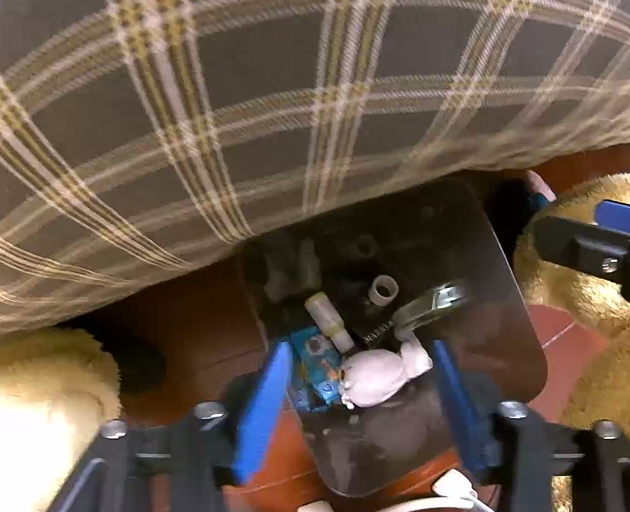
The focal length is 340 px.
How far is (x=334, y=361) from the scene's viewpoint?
364 millimetres

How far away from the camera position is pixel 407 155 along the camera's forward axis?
11.8 cm

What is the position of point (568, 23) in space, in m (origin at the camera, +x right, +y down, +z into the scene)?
(0.070, -0.070, 0.059)

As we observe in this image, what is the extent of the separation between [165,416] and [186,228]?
352 mm

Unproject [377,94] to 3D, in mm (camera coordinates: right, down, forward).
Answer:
(15, -43, 80)

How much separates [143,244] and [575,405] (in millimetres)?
316

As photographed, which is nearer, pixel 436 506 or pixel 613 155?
pixel 436 506

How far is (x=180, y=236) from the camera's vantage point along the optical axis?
4.90 inches

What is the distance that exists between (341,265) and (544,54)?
1.097ft

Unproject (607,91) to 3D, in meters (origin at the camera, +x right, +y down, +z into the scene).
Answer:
(0.132, -0.079, 0.097)

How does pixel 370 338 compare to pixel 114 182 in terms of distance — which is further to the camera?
pixel 370 338

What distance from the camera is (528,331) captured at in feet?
0.789

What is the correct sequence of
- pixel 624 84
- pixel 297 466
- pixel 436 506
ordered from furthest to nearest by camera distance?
pixel 297 466 > pixel 436 506 > pixel 624 84

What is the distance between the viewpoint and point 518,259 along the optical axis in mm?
367

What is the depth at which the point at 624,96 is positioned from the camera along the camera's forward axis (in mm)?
104

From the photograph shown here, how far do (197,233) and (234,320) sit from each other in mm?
288

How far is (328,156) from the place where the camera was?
0.103 m

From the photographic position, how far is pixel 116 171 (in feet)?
0.245

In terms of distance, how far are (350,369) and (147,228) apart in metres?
0.290

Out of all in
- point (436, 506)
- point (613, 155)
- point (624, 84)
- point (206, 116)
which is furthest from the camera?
point (613, 155)

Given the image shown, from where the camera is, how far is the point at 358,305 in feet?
1.256

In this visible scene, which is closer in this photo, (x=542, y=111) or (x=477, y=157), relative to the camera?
(x=542, y=111)

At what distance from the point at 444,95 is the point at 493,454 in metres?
0.098
